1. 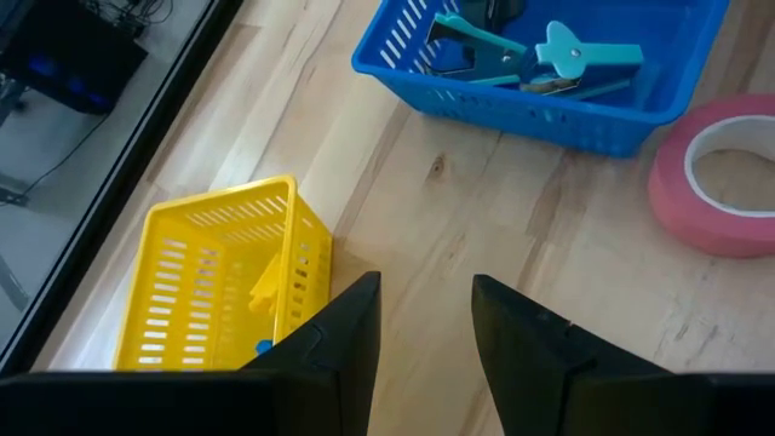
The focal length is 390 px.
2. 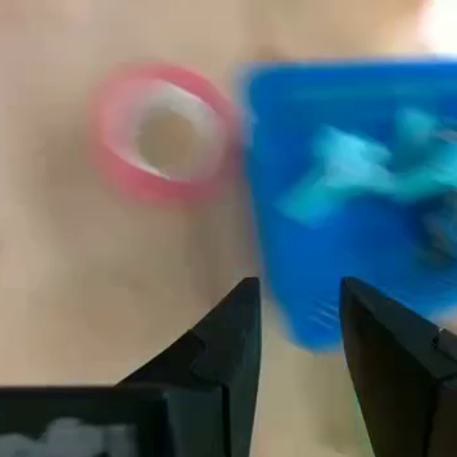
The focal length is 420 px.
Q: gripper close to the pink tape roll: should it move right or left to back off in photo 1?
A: Left.
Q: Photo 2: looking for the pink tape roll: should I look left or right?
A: Left.
